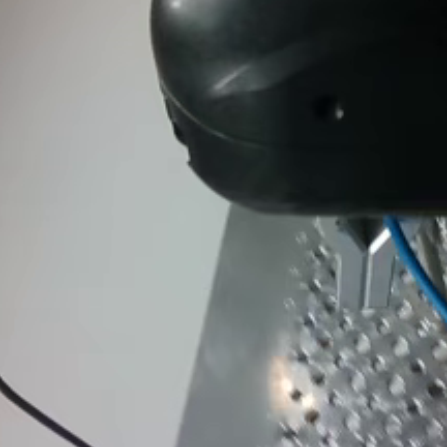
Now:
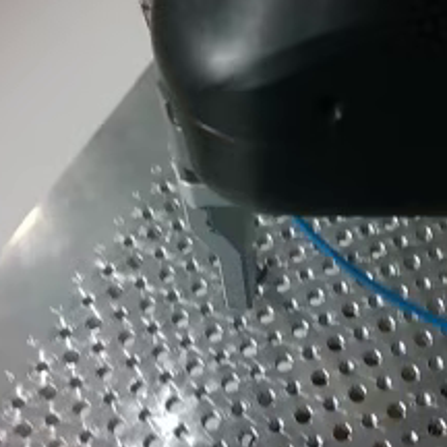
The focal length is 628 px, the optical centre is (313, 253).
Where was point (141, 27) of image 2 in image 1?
hidden
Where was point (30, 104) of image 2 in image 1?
[147, 211]
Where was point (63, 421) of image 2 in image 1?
out of view
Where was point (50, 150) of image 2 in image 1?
[189, 252]
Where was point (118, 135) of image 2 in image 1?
[248, 213]
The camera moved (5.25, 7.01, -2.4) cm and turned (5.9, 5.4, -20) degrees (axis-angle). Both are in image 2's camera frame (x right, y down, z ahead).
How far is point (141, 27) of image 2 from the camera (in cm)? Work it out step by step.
Same point in image 1: hidden, so can't triangulate
Depth by eye ≈ 45.2 cm
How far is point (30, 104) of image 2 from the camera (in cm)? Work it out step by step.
Same point in image 1: (147, 211)
Lens distortion: small
With the camera's turn undone = (147, 211) rotated by (-5.9, -5.4, 20) degrees = (98, 208)
Disparity in y = 208 − 104 = 104 px
Pixels from centre = 208 − 253 = -45 px
Depth = (focal length × move down − pixels from centre × move ahead) ÷ disparity = (628 × 7.01 − (-45) × (-2.4)) ÷ 104 = (4402.28 − 108) ÷ 104 = 4294.28 ÷ 104 = 41.3 cm
